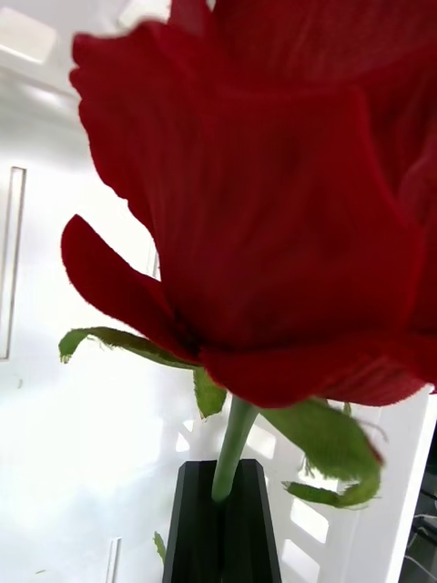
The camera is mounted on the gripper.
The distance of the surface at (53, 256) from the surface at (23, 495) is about 112 mm.
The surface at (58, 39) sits 140 mm from the camera.
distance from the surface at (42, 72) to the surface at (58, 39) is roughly 15 mm
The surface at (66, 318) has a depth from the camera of 163 mm.
